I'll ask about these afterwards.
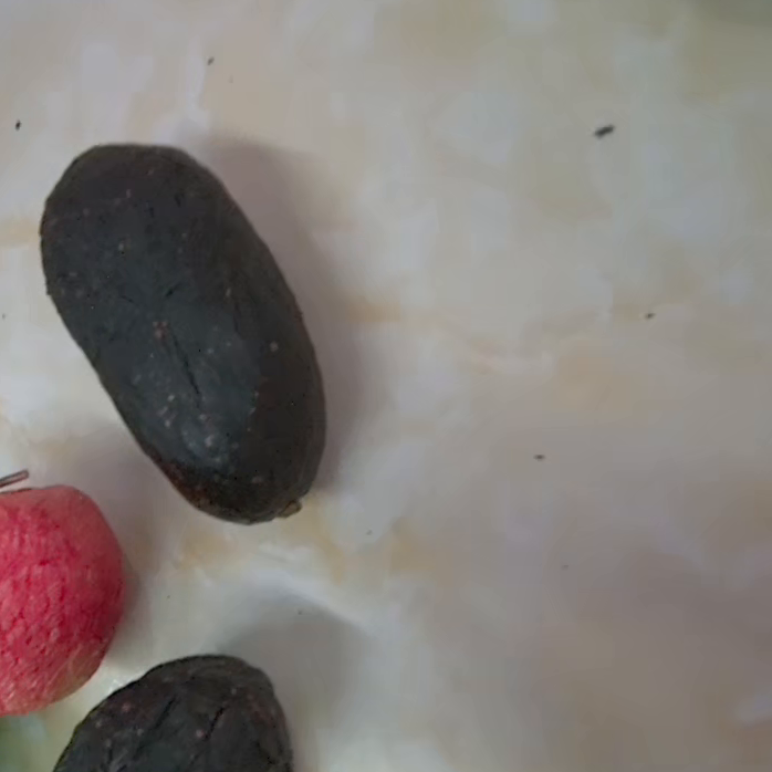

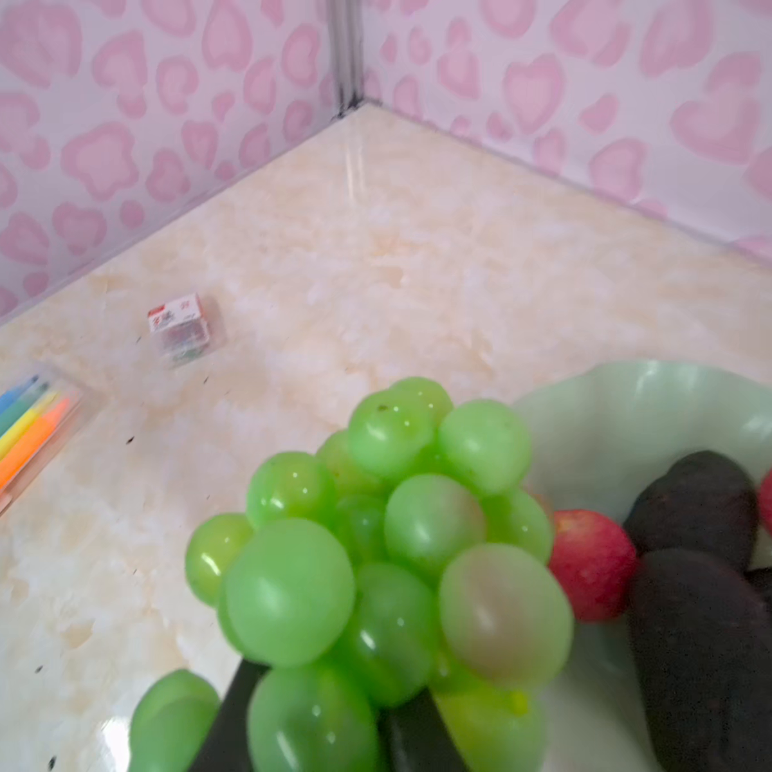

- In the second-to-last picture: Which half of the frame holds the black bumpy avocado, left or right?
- left
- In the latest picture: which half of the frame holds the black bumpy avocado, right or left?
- right
